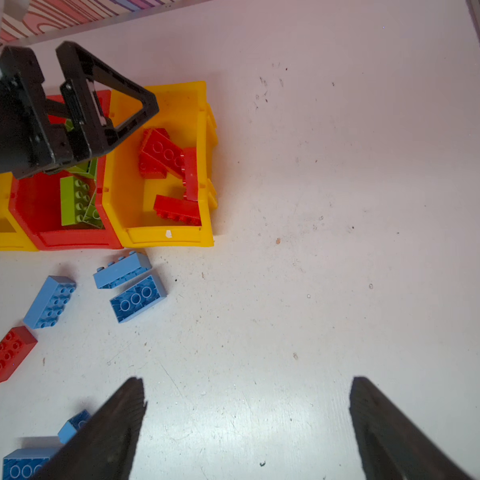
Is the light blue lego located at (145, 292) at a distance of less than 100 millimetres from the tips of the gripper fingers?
No

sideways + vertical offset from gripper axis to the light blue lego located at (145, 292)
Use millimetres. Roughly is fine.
Left: 125 millimetres, down: 128 millimetres

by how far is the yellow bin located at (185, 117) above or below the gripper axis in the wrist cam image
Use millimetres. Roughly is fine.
Up: 61 millimetres

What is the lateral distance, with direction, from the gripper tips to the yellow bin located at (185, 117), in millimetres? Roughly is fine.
Left: 76 millimetres

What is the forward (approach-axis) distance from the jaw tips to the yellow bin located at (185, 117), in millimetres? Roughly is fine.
336 millimetres

